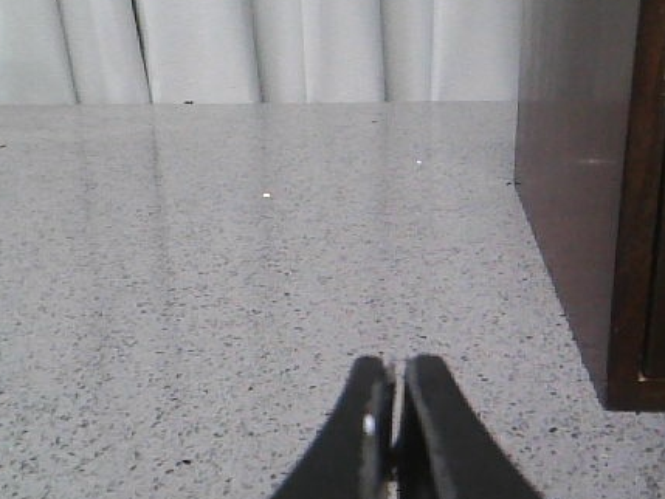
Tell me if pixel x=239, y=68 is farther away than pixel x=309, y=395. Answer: Yes.
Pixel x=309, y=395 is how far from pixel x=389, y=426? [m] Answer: 0.211 m.
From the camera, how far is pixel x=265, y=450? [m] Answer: 0.273 m.
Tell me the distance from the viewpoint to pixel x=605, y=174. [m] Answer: 0.265 m.
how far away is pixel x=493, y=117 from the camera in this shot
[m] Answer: 0.673 m.
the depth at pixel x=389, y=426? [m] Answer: 0.093 m.
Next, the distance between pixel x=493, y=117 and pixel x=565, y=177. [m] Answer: 0.347 m.
